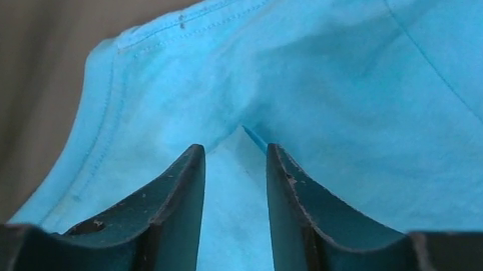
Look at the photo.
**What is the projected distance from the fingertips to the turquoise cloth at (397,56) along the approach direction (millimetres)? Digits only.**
25

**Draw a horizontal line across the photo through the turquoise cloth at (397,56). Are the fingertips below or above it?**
below

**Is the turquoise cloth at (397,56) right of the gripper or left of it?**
right

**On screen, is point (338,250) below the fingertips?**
yes

